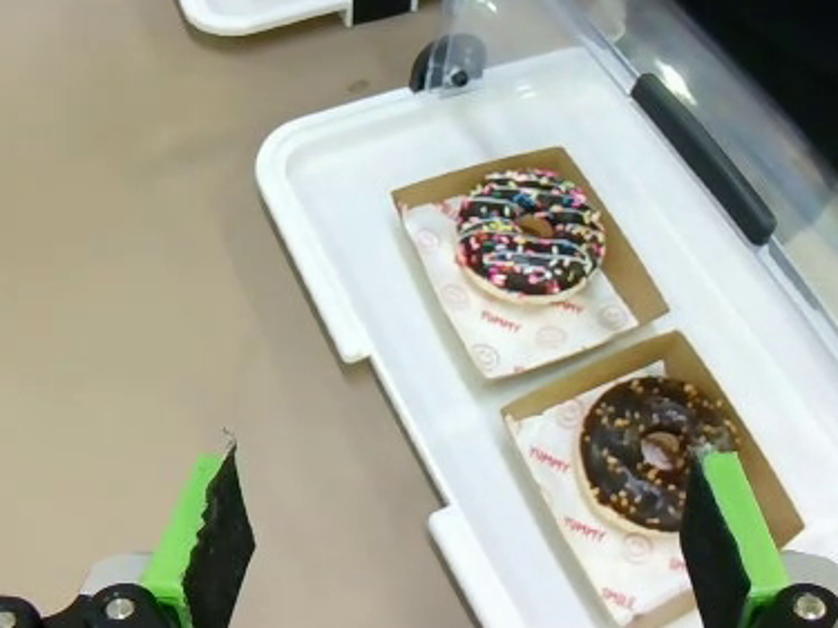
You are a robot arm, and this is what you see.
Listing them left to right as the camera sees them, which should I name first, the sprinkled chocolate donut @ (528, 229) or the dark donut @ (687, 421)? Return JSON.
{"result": "the sprinkled chocolate donut"}

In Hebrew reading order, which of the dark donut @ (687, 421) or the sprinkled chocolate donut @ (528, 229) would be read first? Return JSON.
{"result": "the dark donut"}

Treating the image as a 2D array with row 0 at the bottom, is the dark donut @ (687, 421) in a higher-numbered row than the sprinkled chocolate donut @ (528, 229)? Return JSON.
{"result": "no"}

